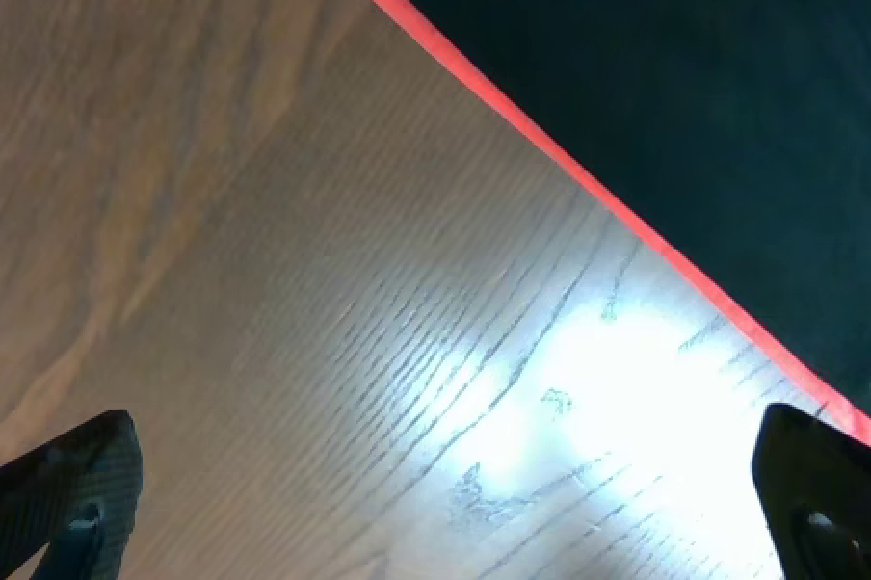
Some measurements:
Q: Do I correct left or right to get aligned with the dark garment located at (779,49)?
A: Right
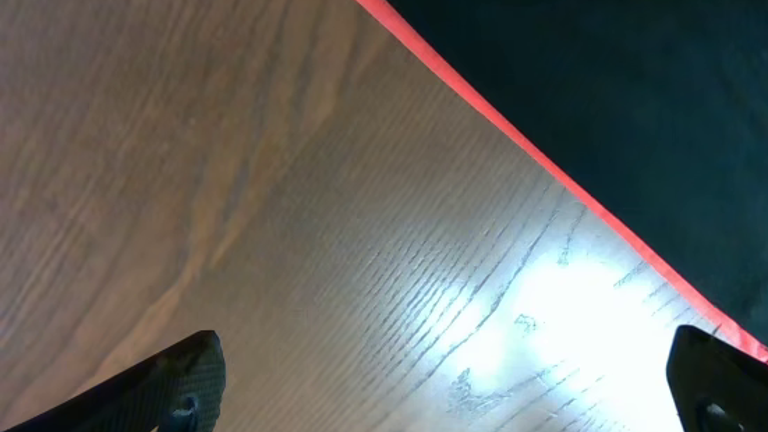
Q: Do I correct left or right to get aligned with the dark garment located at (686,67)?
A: Right
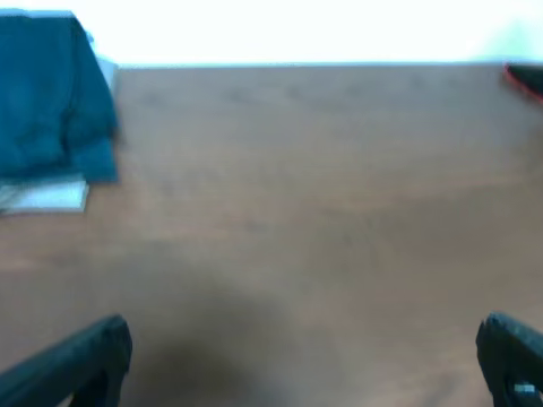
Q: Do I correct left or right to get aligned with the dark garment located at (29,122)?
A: Left
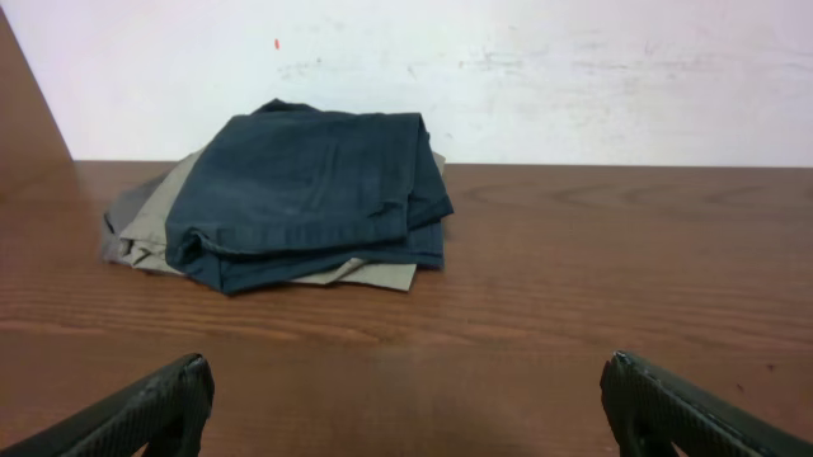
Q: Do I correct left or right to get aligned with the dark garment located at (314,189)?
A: Left
